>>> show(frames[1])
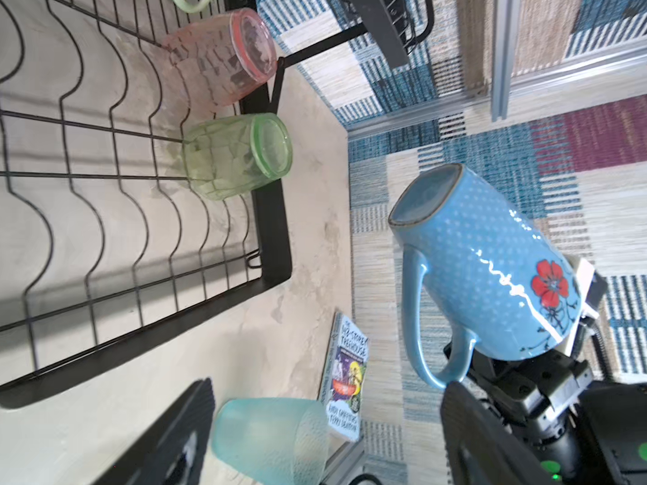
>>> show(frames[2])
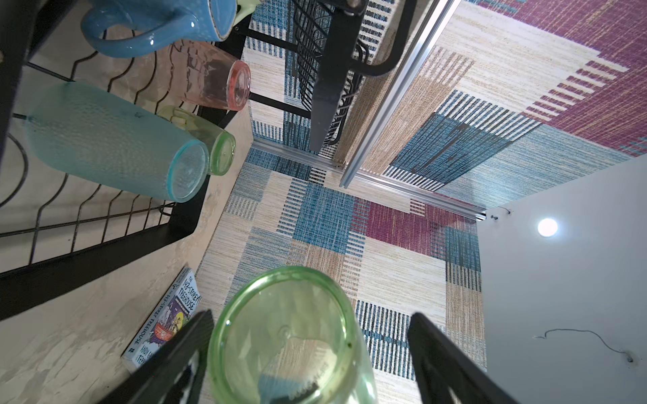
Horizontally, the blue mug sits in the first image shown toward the right.
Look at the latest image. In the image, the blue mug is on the left.
